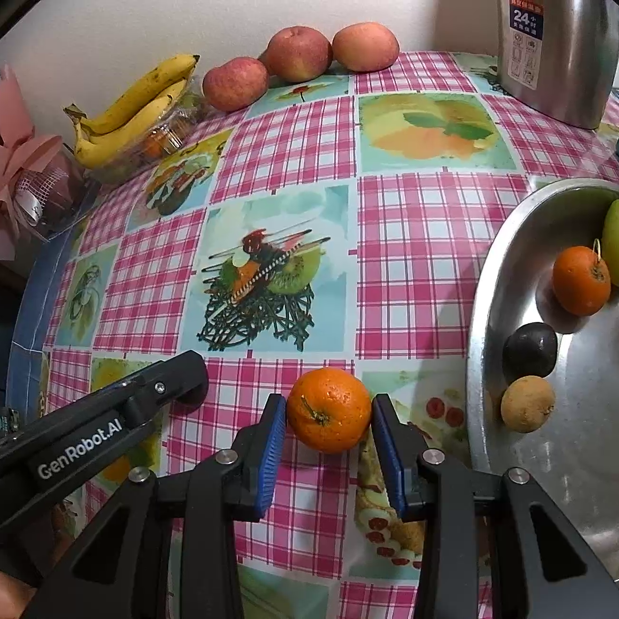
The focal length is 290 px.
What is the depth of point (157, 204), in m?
0.242
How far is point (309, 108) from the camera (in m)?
0.224
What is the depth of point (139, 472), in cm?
6.4
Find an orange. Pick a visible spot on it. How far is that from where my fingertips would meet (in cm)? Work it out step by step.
Where the fingertips would meet: at (328, 407), depth ~ 12.9 cm
Orange: at (328, 403), depth ~ 11.1 cm
Forward = object depth - fingertip depth = 11.1 - 12.9 = -1.8 cm
Right of the fingertips ~ 0.0 cm
Down from the fingertips ~ -0.7 cm
Straight-line distance = sqrt(forward**2 + right**2 + down**2) = sqrt((-1.8)**2 + 0.0**2 + (-0.7)**2) = 1.9 cm
